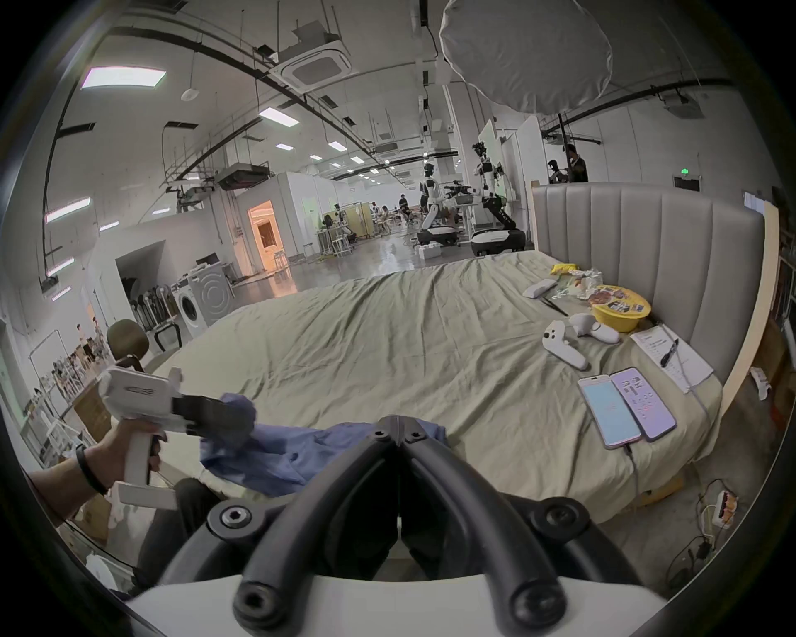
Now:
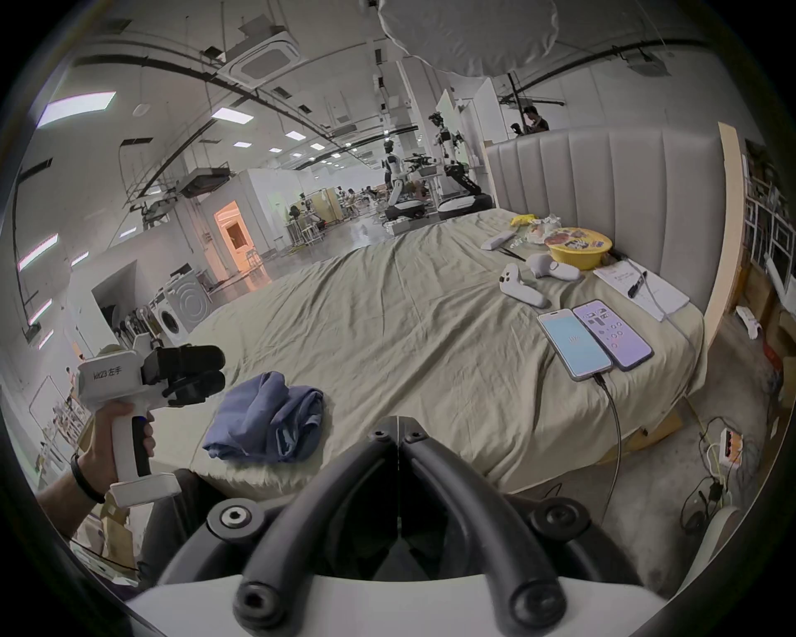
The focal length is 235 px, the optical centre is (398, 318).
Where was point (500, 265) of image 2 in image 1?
[543, 317]
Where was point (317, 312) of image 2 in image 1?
[352, 338]
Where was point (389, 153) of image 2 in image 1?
[429, 177]
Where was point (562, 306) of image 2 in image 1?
[601, 371]
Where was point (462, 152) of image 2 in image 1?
[501, 185]
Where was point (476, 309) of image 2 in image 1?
[519, 364]
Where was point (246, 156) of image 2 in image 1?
[287, 158]
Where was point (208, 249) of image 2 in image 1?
[237, 243]
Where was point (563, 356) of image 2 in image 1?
[598, 423]
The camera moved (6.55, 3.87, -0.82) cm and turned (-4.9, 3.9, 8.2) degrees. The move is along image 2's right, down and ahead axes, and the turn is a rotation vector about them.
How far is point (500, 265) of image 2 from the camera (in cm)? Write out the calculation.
Same point in image 1: (543, 317)
Lens distortion: too large to triangulate
Depth ≈ 57.7 cm
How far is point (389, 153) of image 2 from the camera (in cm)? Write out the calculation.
Same point in image 1: (429, 177)
Lens distortion: too large to triangulate
Depth ≈ 344.7 cm
